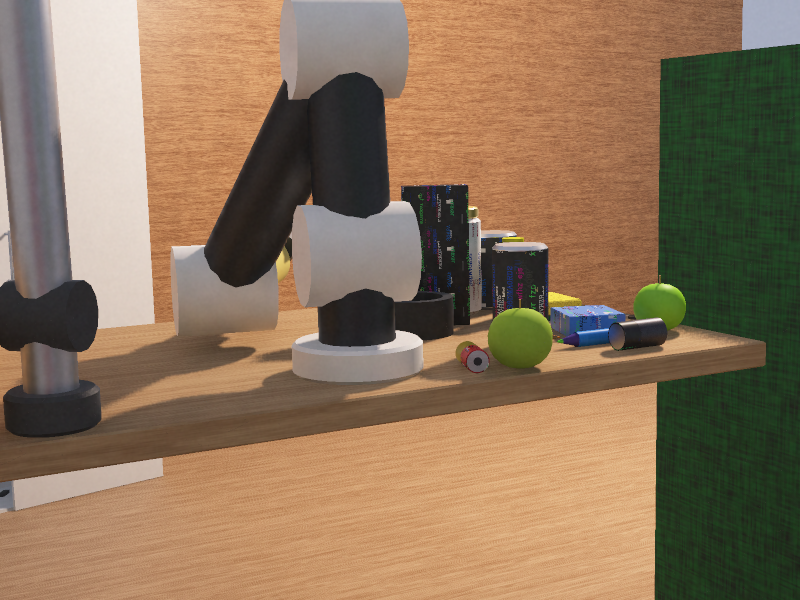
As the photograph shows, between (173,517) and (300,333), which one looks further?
(173,517)

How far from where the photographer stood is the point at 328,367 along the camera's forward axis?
3.699 feet

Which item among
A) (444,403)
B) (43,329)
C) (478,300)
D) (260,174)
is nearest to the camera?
(43,329)

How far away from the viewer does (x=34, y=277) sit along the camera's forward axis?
3.100ft

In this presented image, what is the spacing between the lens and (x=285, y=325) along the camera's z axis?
1.501m

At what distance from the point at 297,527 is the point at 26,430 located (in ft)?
6.205

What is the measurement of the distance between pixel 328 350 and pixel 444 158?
374.7 cm

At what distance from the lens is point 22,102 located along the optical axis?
920 mm

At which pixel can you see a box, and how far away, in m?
(443, 241), 1.454 m

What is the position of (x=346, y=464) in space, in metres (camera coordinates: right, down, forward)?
(-0.161, 0.494, 3.312)

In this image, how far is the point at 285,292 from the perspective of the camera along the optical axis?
4.338 metres

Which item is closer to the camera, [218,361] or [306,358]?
[306,358]

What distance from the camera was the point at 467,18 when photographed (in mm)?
4815

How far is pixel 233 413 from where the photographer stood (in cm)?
102.2

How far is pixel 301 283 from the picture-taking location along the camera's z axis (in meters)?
1.167

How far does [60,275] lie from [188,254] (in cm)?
34.0

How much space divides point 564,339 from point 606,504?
172.0cm

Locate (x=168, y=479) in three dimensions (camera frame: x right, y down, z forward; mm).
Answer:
(-672, 521, 3205)
